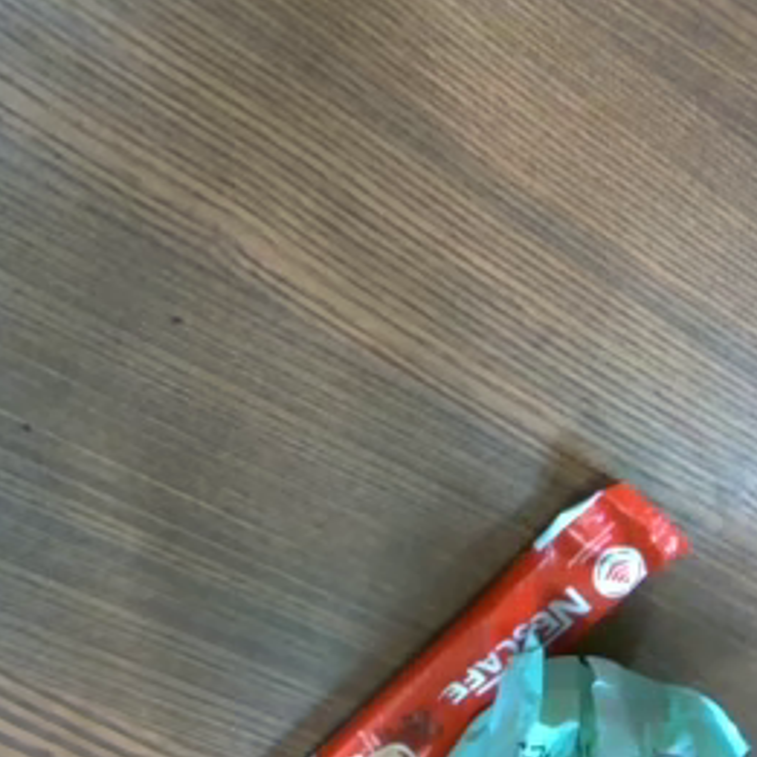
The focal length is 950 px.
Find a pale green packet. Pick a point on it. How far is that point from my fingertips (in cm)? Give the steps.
Where the fingertips would meet: at (321, 629), depth ~ 9.5 cm
Pale green packet: at (590, 743), depth ~ 22.4 cm
Ahead = object depth - fingertip depth = 22.4 - 9.5 = 12.9 cm
Right of the fingertips ~ 6.3 cm
Down from the fingertips ~ 7.3 cm
Straight-line distance = sqrt(ahead**2 + right**2 + down**2) = sqrt(12.9**2 + 6.3**2 + 7.3**2) = 16.1 cm
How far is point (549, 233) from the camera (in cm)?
24.5
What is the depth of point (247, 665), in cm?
25.5
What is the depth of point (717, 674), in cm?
27.9
